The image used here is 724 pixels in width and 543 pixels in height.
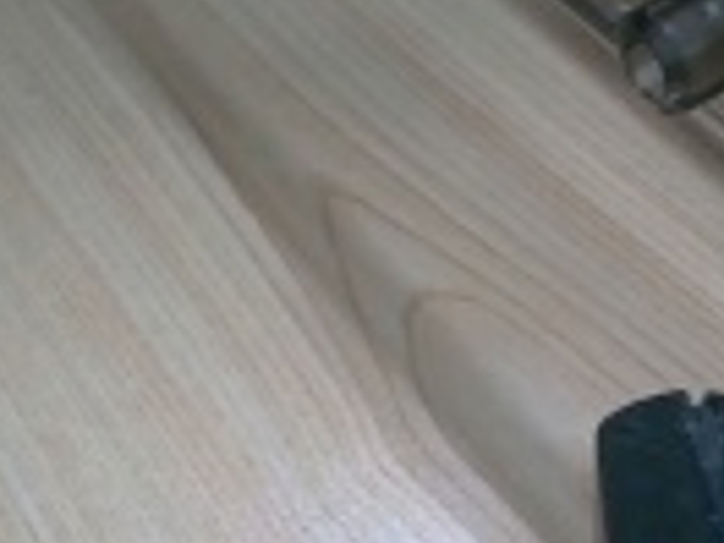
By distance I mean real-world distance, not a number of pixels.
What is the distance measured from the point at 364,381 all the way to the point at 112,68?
87mm

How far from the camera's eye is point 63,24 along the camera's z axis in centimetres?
24.8

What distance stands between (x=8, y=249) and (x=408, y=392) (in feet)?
0.238

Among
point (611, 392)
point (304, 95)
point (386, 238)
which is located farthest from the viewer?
point (304, 95)

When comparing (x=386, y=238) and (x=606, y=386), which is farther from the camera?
(x=386, y=238)

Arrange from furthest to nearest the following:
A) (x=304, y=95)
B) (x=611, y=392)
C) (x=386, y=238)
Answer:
1. (x=304, y=95)
2. (x=386, y=238)
3. (x=611, y=392)

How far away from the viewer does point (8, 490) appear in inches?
7.13

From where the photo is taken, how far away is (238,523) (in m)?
0.173

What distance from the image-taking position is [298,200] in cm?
21.2

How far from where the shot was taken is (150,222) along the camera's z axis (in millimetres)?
212

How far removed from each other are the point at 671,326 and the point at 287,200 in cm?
6.9

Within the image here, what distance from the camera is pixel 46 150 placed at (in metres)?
0.226

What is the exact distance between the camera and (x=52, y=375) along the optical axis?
19.4 cm

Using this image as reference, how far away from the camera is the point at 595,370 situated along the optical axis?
0.182 metres

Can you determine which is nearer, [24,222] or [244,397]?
[244,397]

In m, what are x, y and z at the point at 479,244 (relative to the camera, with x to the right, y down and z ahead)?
(0.020, -0.004, 0.201)

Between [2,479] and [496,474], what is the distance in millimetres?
71

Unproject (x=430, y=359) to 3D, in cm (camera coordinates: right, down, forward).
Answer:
(1.1, 1.4, 18.7)

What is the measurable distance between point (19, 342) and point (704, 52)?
12.9 centimetres

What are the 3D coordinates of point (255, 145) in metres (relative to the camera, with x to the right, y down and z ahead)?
(-0.017, -0.022, 0.221)

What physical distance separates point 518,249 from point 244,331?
46 mm

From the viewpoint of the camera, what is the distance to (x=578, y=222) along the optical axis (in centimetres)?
20.2

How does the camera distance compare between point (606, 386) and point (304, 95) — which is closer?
point (606, 386)
